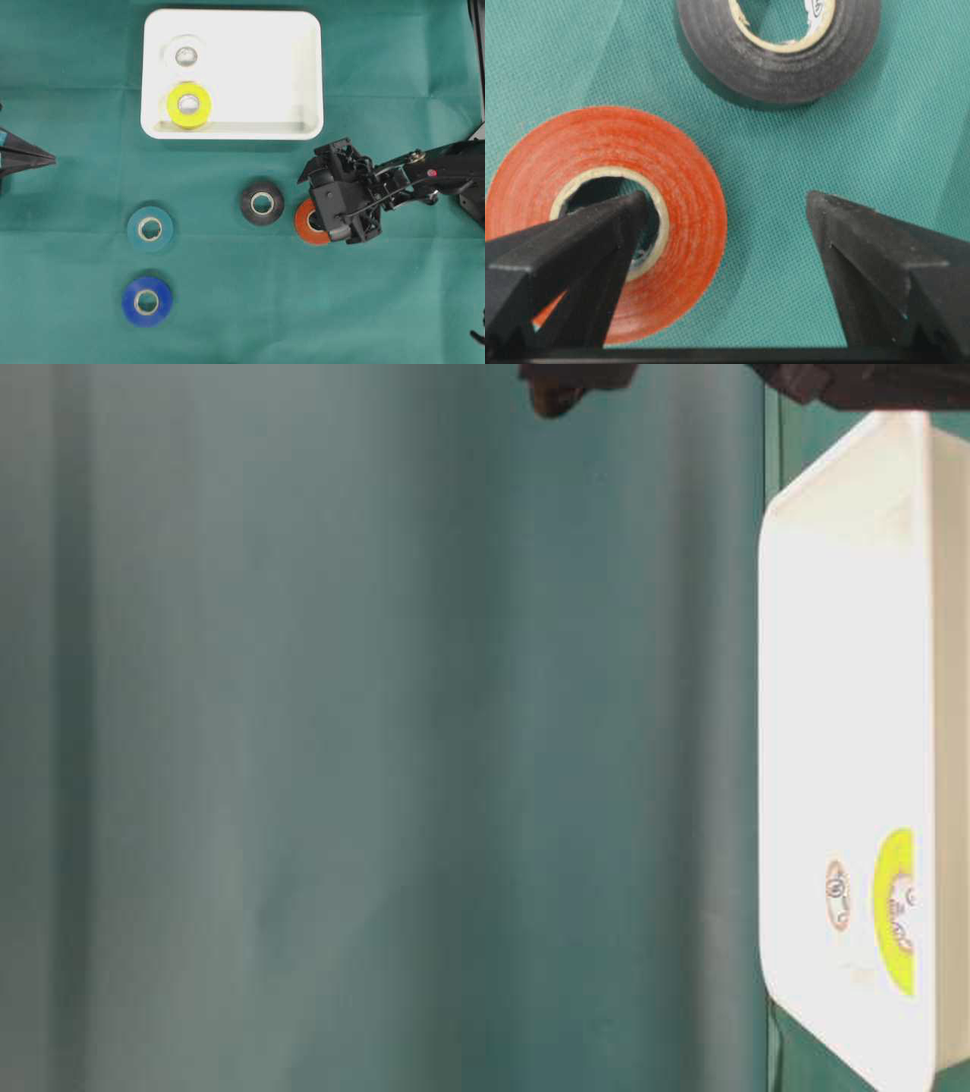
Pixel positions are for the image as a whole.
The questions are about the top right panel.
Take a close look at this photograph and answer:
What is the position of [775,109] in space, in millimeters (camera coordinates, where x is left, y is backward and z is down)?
(-18, -177, -29)

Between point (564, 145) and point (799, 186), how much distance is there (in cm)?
8.5

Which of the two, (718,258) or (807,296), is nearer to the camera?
(718,258)

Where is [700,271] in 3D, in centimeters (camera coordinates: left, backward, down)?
(0.8, -15.9, 2.7)

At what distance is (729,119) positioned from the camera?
7.06 inches

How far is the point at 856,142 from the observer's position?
187 mm

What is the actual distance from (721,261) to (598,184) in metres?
0.052

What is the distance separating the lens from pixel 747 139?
180 millimetres

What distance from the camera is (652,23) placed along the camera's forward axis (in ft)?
0.572

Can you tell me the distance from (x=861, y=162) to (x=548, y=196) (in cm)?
11.3

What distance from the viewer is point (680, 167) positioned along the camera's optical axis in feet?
0.516

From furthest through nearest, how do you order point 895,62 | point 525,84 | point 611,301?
1. point 895,62
2. point 525,84
3. point 611,301

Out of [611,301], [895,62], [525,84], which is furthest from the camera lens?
[895,62]

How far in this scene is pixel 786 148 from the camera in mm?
183

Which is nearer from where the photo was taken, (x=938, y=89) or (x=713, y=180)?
(x=713, y=180)

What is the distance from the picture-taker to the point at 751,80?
16.2 cm

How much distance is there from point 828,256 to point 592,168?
0.250ft

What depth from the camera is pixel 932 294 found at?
77 mm

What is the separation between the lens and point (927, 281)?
0.264 feet

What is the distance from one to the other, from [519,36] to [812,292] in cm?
13.8

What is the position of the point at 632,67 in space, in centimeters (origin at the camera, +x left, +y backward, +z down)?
(3.2, -17.3, -4.3)

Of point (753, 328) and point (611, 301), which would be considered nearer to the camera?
point (611, 301)
